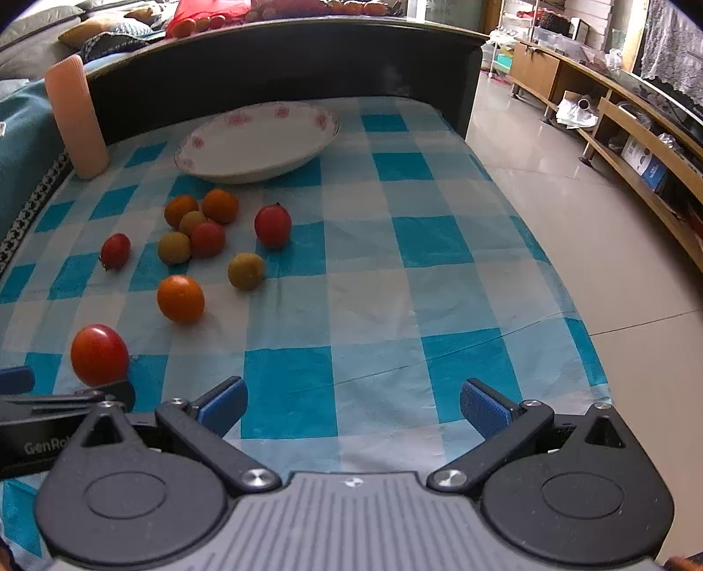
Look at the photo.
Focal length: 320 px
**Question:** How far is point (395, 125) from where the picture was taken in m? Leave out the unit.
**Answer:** 0.378

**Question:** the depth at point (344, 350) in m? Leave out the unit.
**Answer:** 0.201

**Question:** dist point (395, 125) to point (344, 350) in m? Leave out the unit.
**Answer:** 0.323

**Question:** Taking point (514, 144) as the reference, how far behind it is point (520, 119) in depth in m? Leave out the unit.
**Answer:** 0.192

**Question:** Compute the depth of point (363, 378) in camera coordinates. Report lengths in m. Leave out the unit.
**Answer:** 0.190

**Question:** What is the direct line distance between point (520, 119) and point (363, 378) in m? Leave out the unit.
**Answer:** 1.626

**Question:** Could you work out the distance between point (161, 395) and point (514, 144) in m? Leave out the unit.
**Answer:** 1.335

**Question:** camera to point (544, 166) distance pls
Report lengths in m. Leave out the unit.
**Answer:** 0.949

